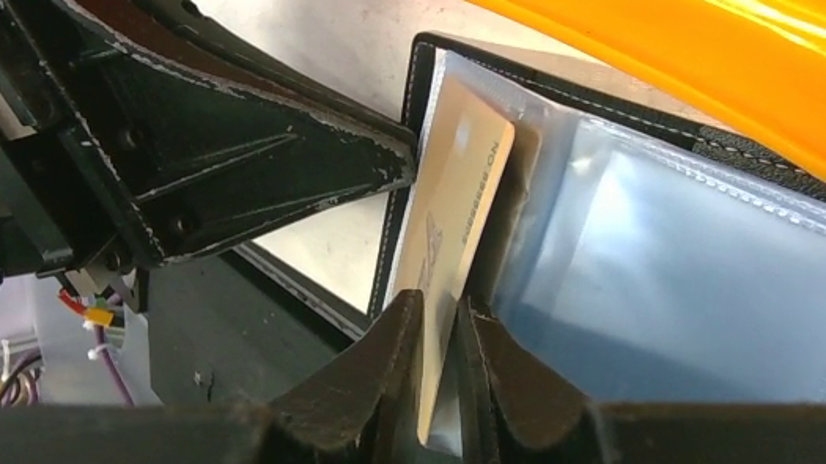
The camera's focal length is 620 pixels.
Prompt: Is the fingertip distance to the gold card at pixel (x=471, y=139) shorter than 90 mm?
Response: yes

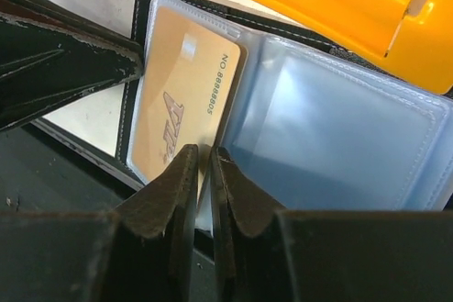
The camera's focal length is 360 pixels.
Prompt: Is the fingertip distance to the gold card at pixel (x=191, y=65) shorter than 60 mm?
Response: yes

